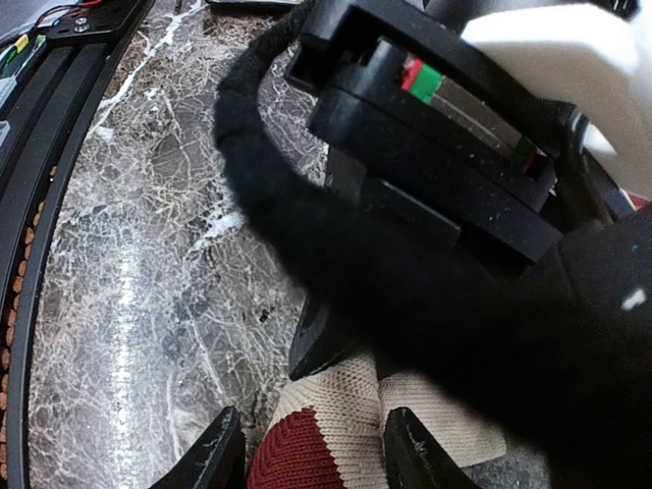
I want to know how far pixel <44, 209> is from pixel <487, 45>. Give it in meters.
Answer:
Estimated: 0.181 m.
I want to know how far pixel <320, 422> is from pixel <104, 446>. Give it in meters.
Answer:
Estimated: 0.082 m.
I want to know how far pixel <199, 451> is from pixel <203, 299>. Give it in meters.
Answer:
Estimated: 0.073 m.
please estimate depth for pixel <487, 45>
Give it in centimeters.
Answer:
Approximately 4.4 cm.
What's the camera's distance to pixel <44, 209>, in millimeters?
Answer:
Maybe 132 mm.
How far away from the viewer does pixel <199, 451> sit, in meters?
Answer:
The depth is 0.067 m.
